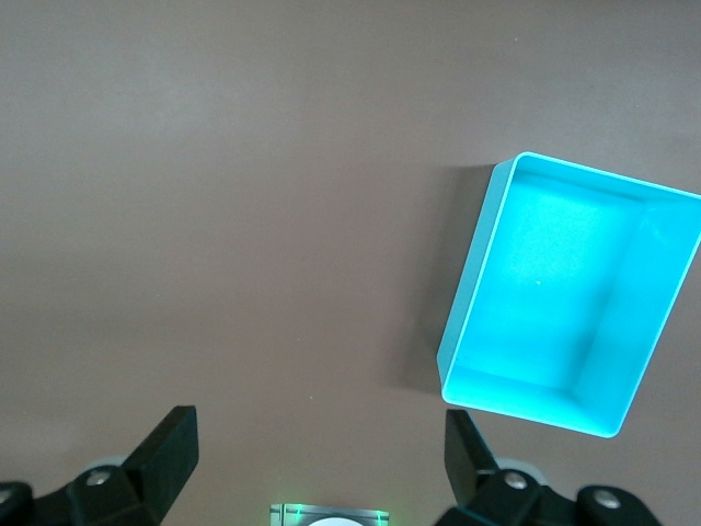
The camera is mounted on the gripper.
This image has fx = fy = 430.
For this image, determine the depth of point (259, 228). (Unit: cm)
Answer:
Approximately 59.5 cm.
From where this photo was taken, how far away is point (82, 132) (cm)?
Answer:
Approximately 56.9 cm.
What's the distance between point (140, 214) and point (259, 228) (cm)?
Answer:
Approximately 16.8 cm.
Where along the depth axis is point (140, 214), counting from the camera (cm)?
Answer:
Approximately 59.2 cm.
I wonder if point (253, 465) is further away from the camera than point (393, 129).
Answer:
Yes.
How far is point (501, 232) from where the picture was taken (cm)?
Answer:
Approximately 59.2 cm.
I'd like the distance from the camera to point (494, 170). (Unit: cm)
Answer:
Approximately 54.9 cm.
